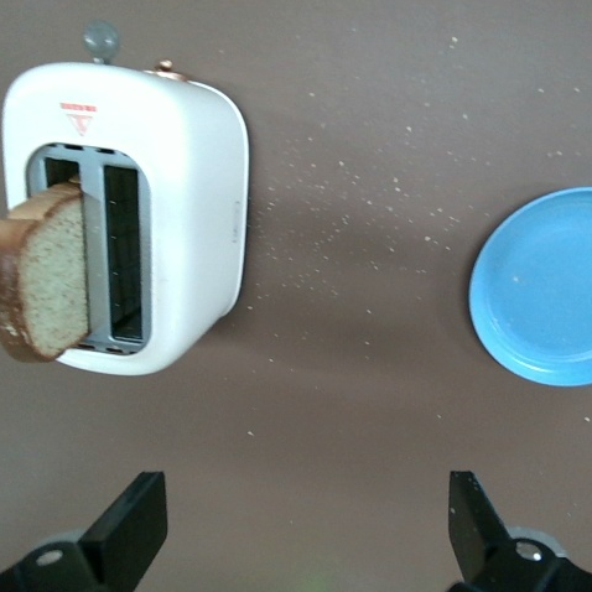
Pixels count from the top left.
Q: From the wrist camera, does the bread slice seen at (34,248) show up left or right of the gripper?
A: I'm going with left.
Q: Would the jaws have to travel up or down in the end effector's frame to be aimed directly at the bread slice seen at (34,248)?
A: It's up.
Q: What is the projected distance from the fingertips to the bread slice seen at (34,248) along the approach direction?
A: 12.7 cm forward.
